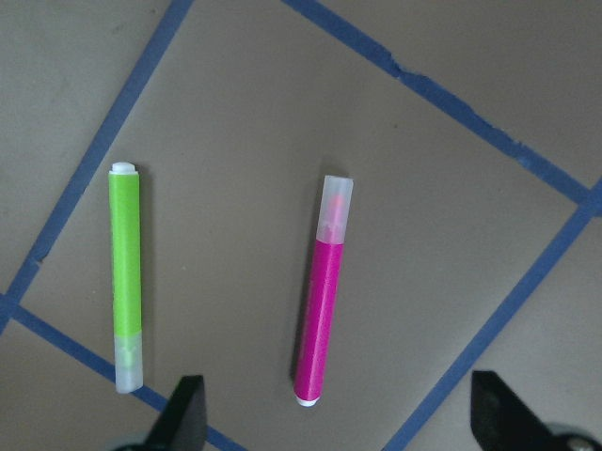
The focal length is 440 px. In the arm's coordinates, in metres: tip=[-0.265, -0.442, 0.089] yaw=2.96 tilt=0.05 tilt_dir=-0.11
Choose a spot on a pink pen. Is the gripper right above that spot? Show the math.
Pink pen: at (337, 190)
Going straight down, the gripper lands at: (332, 313)
Error right in the picture ~ 0.003 m
Error up in the picture ~ 0.068 m
Picture right, in the arm's axes = (cos(yaw), sin(yaw)) = (cos(2.96), sin(2.96)) = (-0.984, 0.181)
Picture up, in the arm's axes = (-sin(yaw), cos(yaw)) = (-0.181, -0.984)
Move = error right * picture right + error up * picture up = 0.003 * (-0.984, 0.181) + 0.068 * (-0.181, -0.984) = (-0.015, -0.066) m
Goal = tip + move = (-0.265, -0.442) + (-0.015, -0.066) = (-0.280, -0.508) m
Length of the move = sqrt((-0.015)**2 + (-0.066)**2) = 0.068 m
Lined up (within 0.02 m)? 0.068 >= 0.02, so no
